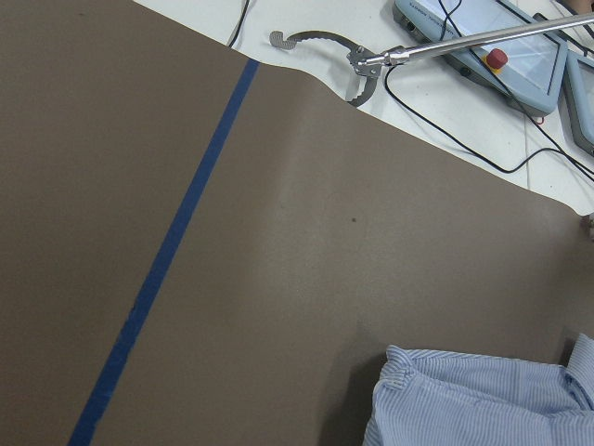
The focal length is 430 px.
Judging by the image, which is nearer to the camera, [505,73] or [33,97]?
[33,97]

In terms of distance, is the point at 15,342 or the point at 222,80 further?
the point at 222,80

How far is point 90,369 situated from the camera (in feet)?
0.77

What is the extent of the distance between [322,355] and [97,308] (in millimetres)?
141

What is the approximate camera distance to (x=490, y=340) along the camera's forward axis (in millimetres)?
337

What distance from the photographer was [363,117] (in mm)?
396

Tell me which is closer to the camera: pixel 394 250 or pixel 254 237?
pixel 254 237

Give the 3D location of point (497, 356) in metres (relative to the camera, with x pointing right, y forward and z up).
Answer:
(0.155, 0.334, -0.101)

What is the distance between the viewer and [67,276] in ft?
0.82

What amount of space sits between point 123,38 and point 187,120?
0.09 metres

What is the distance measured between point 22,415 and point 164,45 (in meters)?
0.28

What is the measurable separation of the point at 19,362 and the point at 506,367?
32.6cm

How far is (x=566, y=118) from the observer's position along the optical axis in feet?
2.37

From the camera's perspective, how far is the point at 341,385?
11.00 inches

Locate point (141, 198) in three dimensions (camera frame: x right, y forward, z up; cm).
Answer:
(-10.3, 28.6, 1.8)

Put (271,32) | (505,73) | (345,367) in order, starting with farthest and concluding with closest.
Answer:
(505,73)
(271,32)
(345,367)

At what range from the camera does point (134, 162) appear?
0.971 feet

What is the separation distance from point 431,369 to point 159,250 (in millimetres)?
205

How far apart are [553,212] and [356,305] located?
254 mm

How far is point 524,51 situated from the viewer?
707 mm

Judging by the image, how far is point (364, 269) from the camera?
32.4 cm

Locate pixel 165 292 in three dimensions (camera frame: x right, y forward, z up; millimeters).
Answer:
(-81, 265, -41)

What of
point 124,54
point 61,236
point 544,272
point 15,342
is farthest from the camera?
point 544,272
